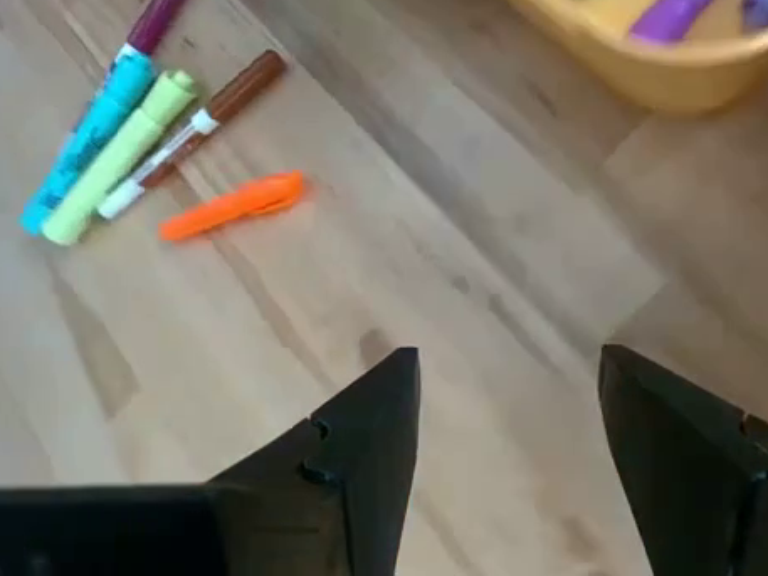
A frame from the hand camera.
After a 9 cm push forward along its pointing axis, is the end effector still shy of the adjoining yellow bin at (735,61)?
no

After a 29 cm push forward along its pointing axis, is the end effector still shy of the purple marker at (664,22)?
no

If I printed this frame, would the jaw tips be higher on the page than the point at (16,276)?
no

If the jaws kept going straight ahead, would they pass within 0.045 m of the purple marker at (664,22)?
no

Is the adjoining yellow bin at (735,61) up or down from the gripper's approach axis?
up

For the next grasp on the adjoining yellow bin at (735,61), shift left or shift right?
right

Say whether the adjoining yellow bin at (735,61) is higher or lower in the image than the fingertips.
higher

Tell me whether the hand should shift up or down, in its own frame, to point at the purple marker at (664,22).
up

